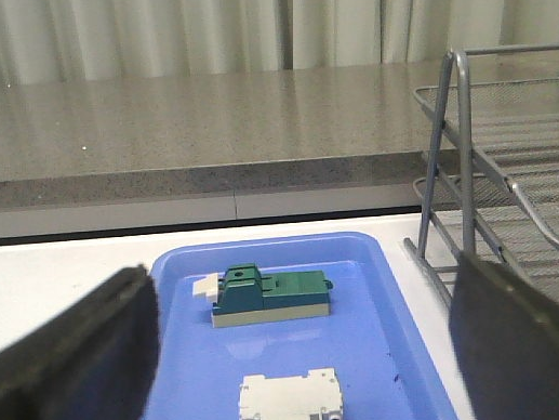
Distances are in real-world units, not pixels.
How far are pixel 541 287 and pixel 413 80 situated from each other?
0.62 metres

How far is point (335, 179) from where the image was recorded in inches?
29.23

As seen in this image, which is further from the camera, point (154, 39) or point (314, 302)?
point (154, 39)

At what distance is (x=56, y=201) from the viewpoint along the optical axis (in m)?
0.74

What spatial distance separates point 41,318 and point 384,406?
38.5cm

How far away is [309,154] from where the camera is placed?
2.437ft

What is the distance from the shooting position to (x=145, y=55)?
1189 mm

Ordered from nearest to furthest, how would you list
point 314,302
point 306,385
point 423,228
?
point 306,385 < point 314,302 < point 423,228

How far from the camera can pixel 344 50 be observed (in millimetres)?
1190

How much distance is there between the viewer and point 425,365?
451 millimetres

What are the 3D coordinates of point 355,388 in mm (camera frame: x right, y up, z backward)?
(66, -154, -473)

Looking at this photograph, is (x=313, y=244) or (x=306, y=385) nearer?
(x=306, y=385)

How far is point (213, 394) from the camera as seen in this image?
0.48 meters

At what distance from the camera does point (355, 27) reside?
1165 millimetres

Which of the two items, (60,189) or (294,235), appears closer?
(294,235)

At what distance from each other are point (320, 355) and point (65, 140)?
1.897 feet

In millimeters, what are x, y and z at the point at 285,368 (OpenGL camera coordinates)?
(6, -146, -502)

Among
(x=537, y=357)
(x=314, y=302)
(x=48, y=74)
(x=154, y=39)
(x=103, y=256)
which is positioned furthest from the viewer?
(x=48, y=74)

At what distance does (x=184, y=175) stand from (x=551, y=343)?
0.68 meters

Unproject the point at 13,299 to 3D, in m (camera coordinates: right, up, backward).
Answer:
(-0.309, -0.103, -0.647)

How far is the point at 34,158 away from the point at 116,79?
50.1 centimetres

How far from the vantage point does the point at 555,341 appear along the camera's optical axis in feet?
0.26

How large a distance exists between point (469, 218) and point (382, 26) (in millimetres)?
855
